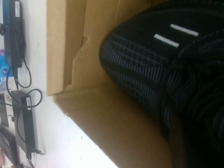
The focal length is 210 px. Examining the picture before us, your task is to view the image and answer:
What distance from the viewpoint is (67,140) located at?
20.86 inches

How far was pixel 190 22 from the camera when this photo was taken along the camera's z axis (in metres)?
0.154

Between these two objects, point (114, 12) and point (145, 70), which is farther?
point (114, 12)

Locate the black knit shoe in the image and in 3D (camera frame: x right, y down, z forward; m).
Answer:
(146,59), at (0.031, -0.022, 0.171)

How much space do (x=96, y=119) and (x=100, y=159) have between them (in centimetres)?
24.8

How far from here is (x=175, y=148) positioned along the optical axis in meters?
0.116

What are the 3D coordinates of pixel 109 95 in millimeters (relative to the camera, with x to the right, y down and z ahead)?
(0, 10, 236)

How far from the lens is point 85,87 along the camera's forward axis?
9.25 inches

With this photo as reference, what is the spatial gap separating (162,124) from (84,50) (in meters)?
0.111

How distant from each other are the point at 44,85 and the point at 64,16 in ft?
1.335

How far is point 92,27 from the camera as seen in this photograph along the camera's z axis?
0.214 metres

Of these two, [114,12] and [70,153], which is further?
[70,153]

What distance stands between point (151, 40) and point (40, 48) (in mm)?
456

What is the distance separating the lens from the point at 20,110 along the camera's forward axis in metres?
0.674

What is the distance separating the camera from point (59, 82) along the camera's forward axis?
0.706 feet

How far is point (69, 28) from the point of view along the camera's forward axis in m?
0.200

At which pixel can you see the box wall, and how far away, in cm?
(105, 115), 20.1 cm

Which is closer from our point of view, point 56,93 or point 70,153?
point 56,93

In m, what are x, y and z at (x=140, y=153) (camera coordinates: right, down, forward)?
(0.024, 0.051, 0.162)
